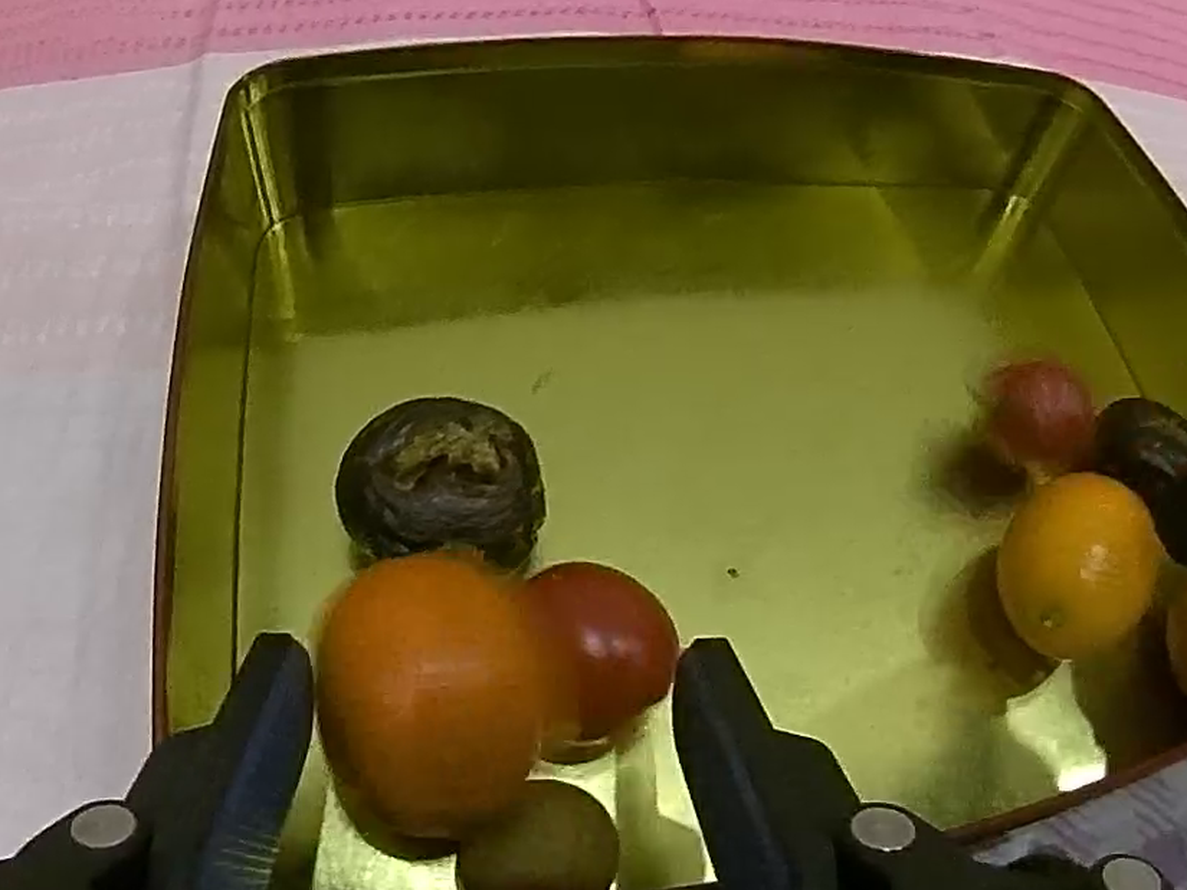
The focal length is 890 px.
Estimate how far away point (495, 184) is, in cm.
22.7
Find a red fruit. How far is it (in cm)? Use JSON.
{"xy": [1039, 403], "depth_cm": 17.0}
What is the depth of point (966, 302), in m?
0.215
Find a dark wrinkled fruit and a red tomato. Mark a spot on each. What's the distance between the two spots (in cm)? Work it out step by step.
Dark wrinkled fruit: pixel (439, 473), depth ~ 15.5 cm
Red tomato: pixel (615, 630), depth ~ 13.7 cm
Offset across the image ~ 3.7 cm
Depth offset = 15.5 - 13.7 = 1.8 cm
Straight-line distance = sqrt(offset across the image**2 + depth offset**2) = sqrt(3.7**2 + 1.8**2) = 4.1 cm
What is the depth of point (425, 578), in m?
0.127
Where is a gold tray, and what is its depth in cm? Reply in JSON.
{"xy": [743, 279], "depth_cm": 21.7}
